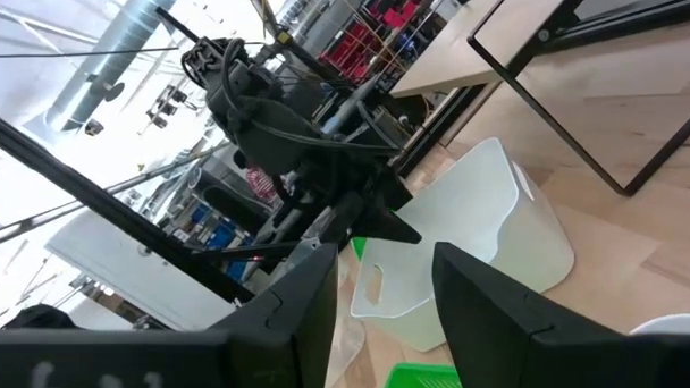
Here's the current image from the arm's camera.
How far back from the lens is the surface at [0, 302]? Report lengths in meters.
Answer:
roughly 2.861m
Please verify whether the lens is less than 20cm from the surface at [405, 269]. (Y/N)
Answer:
N
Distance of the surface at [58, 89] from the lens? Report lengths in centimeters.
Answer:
roughly 295.7cm
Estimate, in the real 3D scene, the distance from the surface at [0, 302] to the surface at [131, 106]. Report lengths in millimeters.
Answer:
roughly 1834mm
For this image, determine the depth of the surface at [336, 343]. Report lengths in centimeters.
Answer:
roughly 49.6cm
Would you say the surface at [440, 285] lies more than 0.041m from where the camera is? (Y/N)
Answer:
Y
